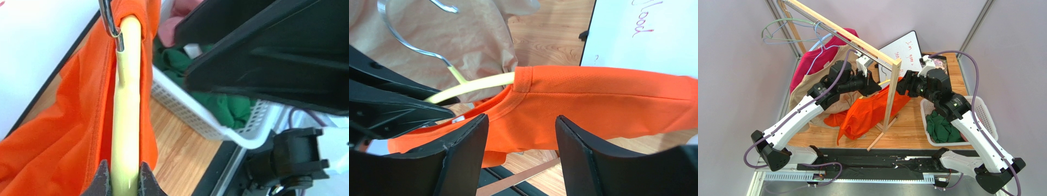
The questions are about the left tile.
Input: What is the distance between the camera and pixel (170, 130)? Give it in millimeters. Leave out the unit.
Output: 553
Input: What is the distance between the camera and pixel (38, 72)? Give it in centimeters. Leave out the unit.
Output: 37.5
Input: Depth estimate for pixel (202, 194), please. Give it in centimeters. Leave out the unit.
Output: 53.9
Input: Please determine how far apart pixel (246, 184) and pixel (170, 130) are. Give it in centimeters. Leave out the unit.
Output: 16.9
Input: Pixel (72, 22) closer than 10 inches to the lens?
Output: no
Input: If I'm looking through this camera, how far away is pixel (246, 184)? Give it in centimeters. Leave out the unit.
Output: 57.3
